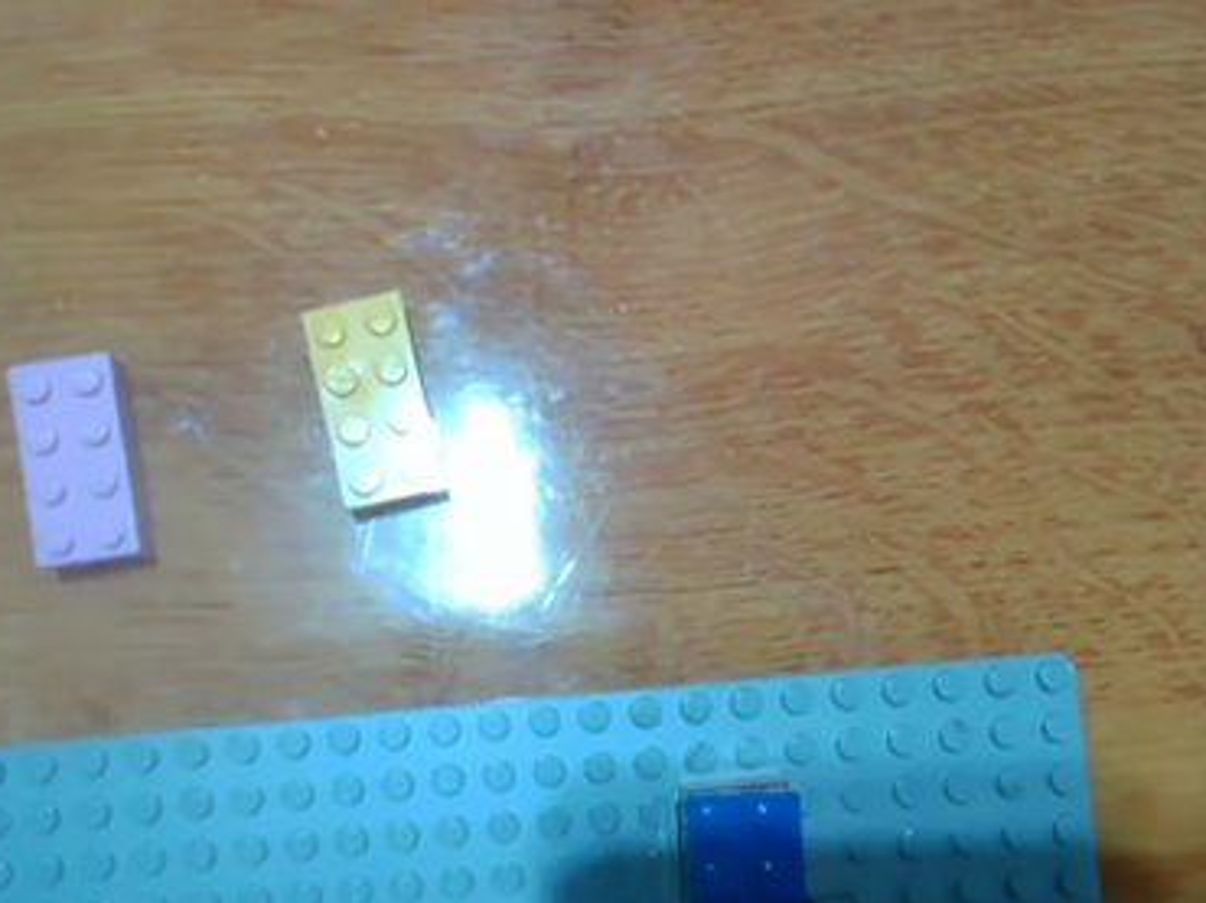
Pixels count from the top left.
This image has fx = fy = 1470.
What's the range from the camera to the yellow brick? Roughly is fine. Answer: 23 centimetres
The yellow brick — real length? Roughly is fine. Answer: 3 centimetres
